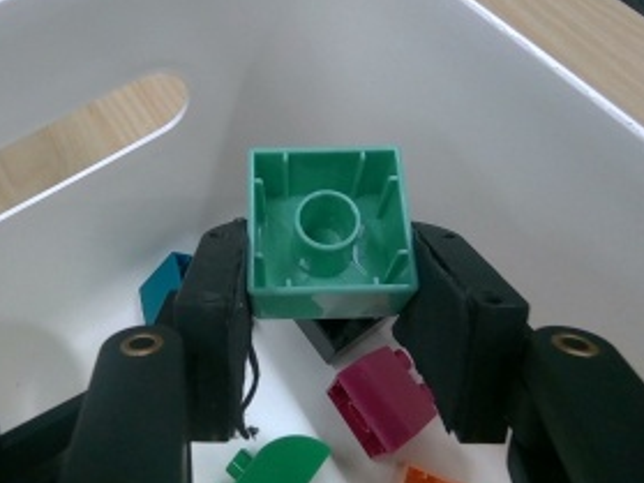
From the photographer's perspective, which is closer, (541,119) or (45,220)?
(541,119)

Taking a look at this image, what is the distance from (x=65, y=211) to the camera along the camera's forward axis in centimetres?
16.2

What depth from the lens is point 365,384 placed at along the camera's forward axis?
0.602ft

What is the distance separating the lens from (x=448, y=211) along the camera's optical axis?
15.7 centimetres

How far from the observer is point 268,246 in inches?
3.92

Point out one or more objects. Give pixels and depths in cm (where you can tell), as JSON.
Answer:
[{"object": "magenta block", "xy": [382, 398], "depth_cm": 18.2}, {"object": "green square block", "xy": [328, 234]}]

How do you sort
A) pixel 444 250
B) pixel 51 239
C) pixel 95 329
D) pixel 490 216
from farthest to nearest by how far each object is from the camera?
pixel 95 329 → pixel 51 239 → pixel 490 216 → pixel 444 250

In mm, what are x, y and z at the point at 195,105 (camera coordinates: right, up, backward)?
(-42, 45, -162)

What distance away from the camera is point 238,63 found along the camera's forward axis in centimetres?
15.8

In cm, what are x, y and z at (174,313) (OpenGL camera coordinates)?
(-2.1, -1.0, -7.0)

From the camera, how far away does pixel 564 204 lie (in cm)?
11.9

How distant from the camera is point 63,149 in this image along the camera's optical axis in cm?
26.1

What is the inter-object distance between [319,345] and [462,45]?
128 millimetres

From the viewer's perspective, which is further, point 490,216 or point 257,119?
point 257,119

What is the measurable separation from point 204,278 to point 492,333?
0.043 metres

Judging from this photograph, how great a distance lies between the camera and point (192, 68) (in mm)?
149

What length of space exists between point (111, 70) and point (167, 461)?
0.115 m

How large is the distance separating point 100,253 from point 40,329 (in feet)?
0.139
